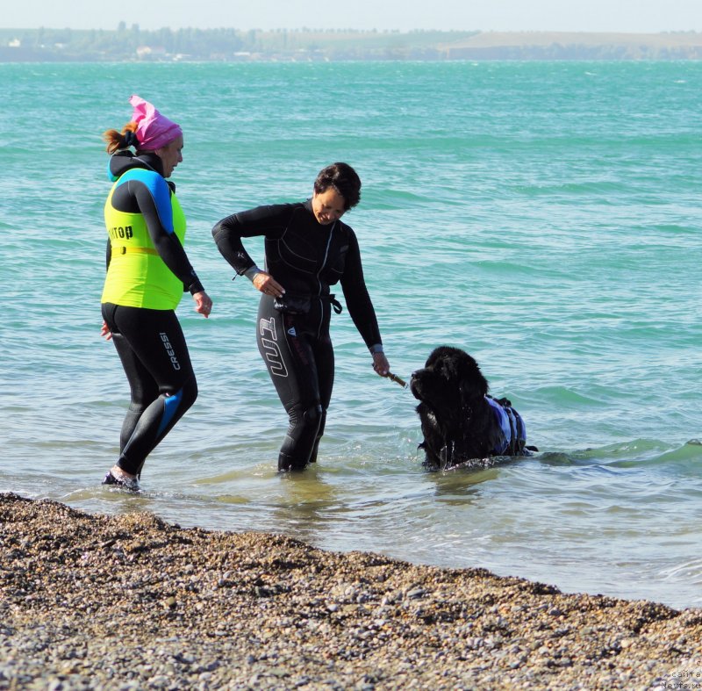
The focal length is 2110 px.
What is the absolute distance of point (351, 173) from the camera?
10.3 meters

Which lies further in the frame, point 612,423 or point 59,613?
point 612,423

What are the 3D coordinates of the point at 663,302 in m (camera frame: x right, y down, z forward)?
(3.58, -0.49, 24.11)

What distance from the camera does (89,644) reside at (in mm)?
6070

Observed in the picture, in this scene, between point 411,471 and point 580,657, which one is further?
point 411,471

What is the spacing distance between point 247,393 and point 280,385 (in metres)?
5.42

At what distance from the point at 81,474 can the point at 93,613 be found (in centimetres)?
523

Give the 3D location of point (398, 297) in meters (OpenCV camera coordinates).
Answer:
(0.56, -0.56, 24.45)

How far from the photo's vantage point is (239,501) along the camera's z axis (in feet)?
35.9

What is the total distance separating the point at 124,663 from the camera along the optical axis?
5.77 metres

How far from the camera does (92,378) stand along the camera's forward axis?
1683 centimetres

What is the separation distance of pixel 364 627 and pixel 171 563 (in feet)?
4.18

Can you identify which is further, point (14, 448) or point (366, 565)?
point (14, 448)

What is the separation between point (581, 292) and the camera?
25219 mm

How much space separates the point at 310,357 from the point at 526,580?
126 inches

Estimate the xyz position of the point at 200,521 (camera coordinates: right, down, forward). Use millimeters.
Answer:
(-705, 826, 9859)

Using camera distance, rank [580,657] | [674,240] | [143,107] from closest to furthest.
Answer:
[580,657], [143,107], [674,240]

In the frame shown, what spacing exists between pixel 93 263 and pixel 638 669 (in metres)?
21.8

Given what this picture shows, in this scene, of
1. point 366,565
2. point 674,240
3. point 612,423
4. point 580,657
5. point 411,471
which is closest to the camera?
point 580,657

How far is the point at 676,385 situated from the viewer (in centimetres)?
1737

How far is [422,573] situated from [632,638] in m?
1.37

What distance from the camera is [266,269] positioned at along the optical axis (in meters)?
10.9

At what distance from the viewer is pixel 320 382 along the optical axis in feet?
36.9
